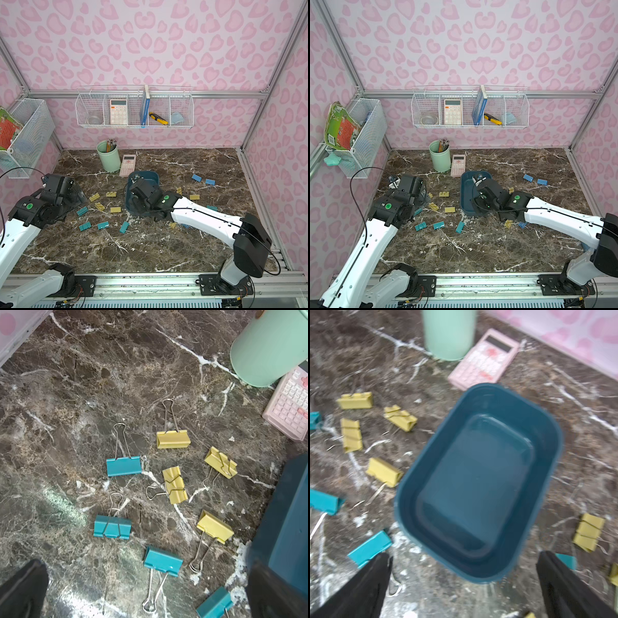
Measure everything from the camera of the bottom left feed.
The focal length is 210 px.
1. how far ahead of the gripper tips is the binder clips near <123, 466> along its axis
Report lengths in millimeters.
205 mm.
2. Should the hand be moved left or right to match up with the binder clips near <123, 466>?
Left.
